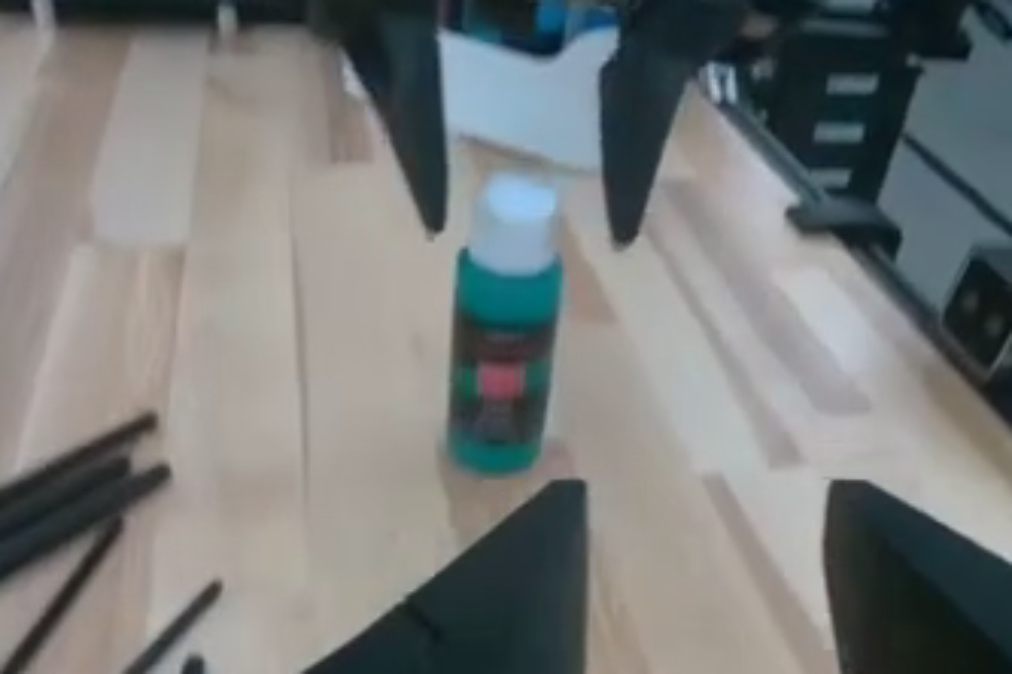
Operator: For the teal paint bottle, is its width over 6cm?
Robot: no
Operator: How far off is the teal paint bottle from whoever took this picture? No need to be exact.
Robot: 29cm
